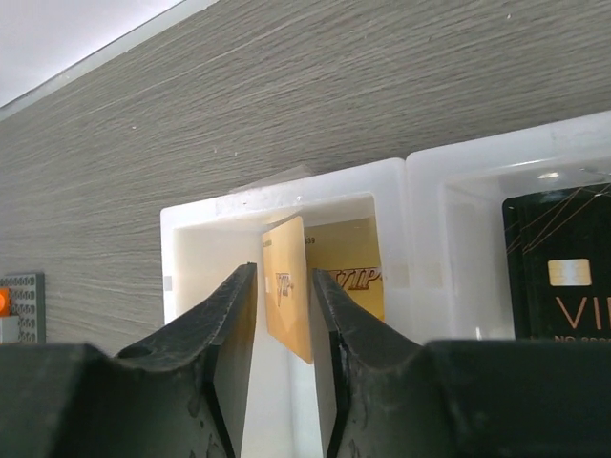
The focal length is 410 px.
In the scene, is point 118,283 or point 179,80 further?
point 118,283

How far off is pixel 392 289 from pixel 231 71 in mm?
215

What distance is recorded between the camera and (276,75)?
25.5 cm

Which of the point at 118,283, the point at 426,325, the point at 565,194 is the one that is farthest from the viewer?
the point at 118,283

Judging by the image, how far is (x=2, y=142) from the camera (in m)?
0.54

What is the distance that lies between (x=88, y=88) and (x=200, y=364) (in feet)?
1.39

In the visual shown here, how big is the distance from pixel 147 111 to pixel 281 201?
0.24 meters

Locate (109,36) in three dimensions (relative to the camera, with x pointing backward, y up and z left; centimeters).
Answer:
(-37.2, 17.8, 18.2)

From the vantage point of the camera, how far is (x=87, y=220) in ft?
1.29

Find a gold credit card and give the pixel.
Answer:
(286,291)

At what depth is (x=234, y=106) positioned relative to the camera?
0.906ft

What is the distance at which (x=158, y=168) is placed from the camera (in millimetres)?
325

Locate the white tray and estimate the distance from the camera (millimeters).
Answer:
(282, 191), 153 millimeters

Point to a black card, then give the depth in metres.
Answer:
(601, 277), 0.132 metres

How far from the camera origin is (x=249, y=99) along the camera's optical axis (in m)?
0.27

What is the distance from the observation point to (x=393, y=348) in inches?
3.07

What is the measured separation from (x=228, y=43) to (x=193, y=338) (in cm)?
25.1

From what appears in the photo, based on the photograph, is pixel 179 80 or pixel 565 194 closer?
pixel 565 194

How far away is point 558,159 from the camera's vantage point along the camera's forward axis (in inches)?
4.02

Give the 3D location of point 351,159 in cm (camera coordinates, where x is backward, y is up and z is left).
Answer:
(-22.2, 3.7, -2.4)
